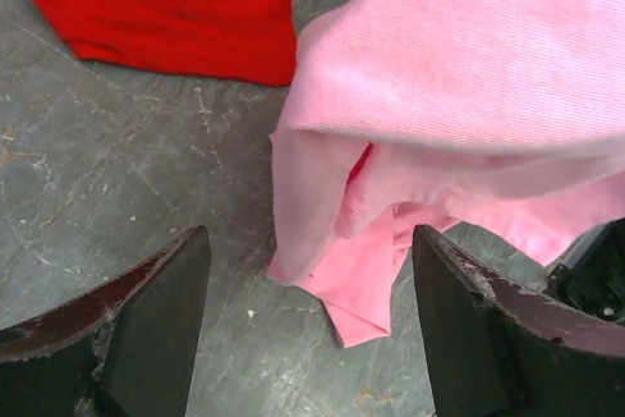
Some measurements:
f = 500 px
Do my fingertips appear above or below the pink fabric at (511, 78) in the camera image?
Below
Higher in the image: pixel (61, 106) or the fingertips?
Pixel (61, 106)
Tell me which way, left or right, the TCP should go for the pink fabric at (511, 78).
Right
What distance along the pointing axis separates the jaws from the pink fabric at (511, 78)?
0.9cm
